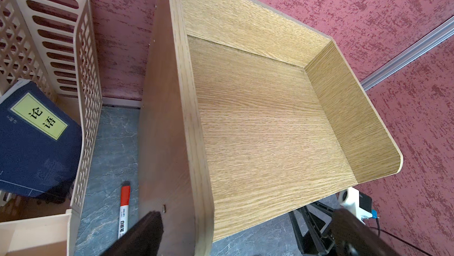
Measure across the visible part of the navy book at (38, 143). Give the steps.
Actual span: about 17.4 cm
Edges: (38, 87), (38, 198)
Span in the image = 198 - 87 = 111 px
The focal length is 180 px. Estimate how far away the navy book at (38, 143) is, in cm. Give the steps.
Distance = focal length * actual span / span in the image = 180 * 17.4 / 111 = 28.2 cm
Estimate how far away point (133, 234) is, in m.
0.075
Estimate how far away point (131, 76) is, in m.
0.454
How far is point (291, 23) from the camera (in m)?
0.302
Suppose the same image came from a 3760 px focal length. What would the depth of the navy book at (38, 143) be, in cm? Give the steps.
Distance = focal length * actual span / span in the image = 3760 * 17.4 / 111 = 589.4 cm
